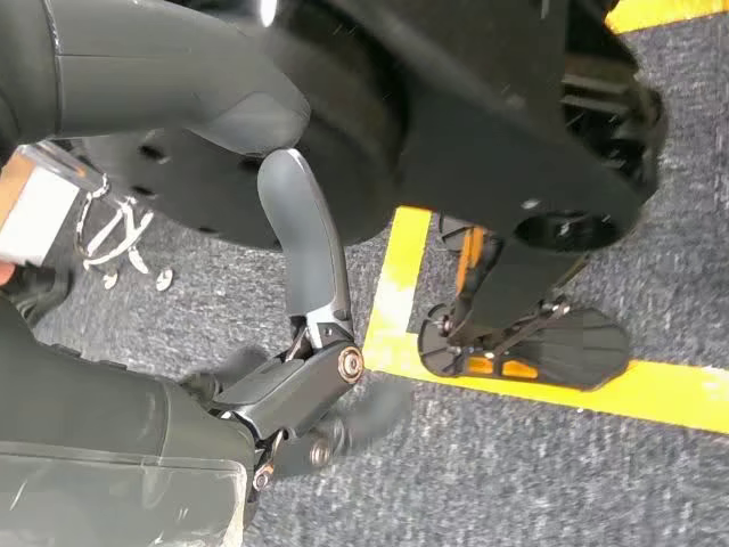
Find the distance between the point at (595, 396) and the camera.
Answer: 58.9 centimeters.
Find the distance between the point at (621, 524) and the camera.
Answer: 52.8 centimeters.
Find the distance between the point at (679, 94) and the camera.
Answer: 67.5 centimeters.
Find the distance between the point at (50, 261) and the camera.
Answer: 143.2 centimeters.
